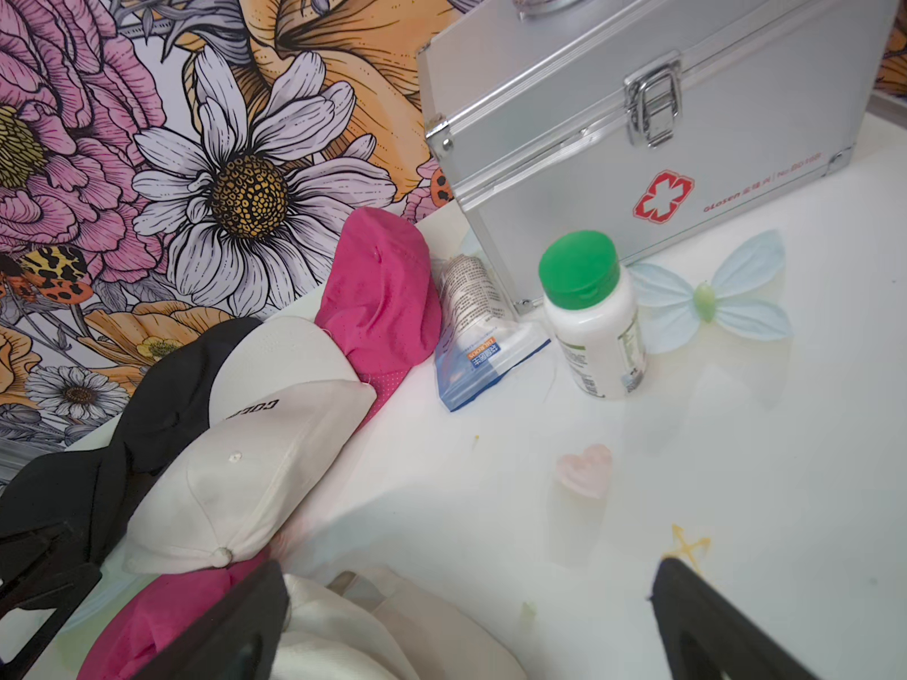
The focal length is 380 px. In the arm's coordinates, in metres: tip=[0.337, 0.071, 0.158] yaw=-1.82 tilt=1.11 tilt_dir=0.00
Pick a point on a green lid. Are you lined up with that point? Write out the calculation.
Green lid: at (579, 263)
Going straight down, the gripper lands at: (596, 602)
Offset right in the image ≈ 0.035 m, after correcting for the viewing angle (in raw pixels, the point is left of the landing spot)
Offset up in the image ≈ 0.134 m
Image right, in the arm's axes = (cos(yaw), sin(yaw)) = (cos(-1.82), sin(-1.82)) = (-0.247, -0.969)
Image up, in the arm's axes = (-sin(yaw), cos(yaw)) = (0.969, -0.247)
Move = offset right · image right + offset up · image up = 0.035 · (-0.247, -0.969) + 0.134 · (0.969, -0.247) = (0.121, -0.067) m
Goal = tip + move = (0.337, 0.071) + (0.121, -0.067) = (0.458, 0.004) m
Length of the move = √(0.121² + (-0.067)²) = 0.138 m
Lined up (within 0.02 m)? 0.138 ≥ 0.02, so no
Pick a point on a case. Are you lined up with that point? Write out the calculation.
Case: at (624, 119)
Going straight down, the gripper lands at: (596, 602)
Offset right in the image ≈ 0.077 m
Offset up in the image ≈ 0.229 m
Image right, in the arm's axes = (cos(yaw), sin(yaw)) = (cos(-1.82), sin(-1.82)) = (-0.247, -0.969)
Image up, in the arm's axes = (-sin(yaw), cos(yaw)) = (0.969, -0.247)
Move = offset right · image right + offset up · image up = 0.077 · (-0.247, -0.969) + 0.229 · (0.969, -0.247) = (0.203, -0.131) m
Goal = tip + move = (0.337, 0.071) + (0.203, -0.131) = (0.540, -0.060) m
Length of the move = √(0.203² + (-0.131)²) = 0.242 m
Lined up (within 0.02 m)? 0.242 ≥ 0.02, so no
